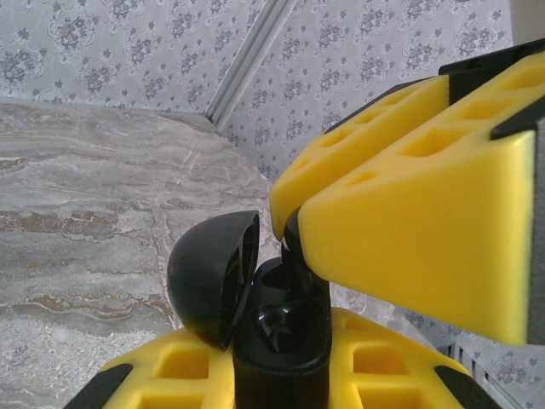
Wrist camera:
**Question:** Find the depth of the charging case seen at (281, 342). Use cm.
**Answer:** 7.3 cm

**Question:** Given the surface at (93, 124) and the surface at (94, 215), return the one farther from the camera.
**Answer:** the surface at (93, 124)

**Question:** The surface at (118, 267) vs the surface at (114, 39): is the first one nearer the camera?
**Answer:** yep

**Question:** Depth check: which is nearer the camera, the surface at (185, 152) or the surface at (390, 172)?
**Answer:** the surface at (390, 172)

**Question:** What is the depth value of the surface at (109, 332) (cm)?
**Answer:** 29.8 cm

